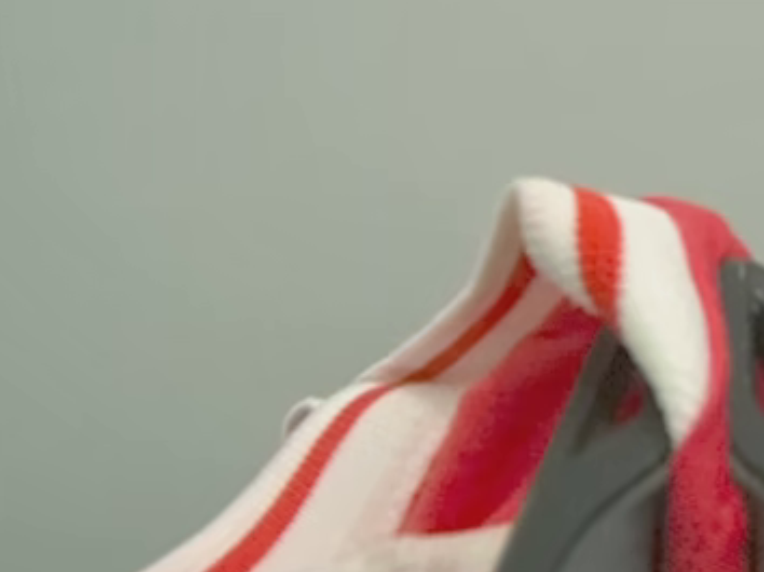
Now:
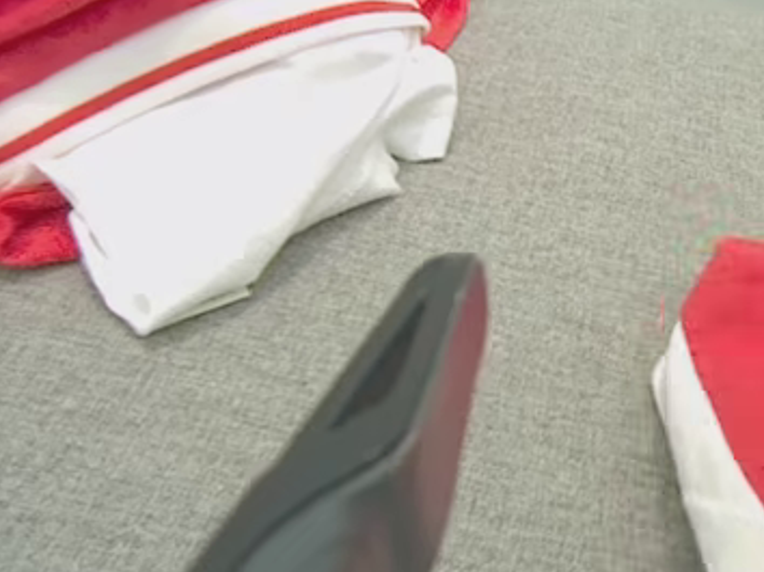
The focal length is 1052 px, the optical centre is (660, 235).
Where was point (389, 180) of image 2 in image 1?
out of view
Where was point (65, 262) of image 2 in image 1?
out of view
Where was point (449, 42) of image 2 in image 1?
out of view
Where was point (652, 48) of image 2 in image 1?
out of view
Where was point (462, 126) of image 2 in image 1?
out of view
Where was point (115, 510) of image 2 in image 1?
out of view
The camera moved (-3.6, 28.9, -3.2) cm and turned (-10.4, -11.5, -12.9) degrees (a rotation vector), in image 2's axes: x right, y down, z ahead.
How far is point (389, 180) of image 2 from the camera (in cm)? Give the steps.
Same point in image 1: out of view, so can't triangulate
Depth by eye ≈ 28.6 cm
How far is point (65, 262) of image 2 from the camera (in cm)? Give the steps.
Same point in image 1: out of view, so can't triangulate
Depth by eye ≈ 24.4 cm
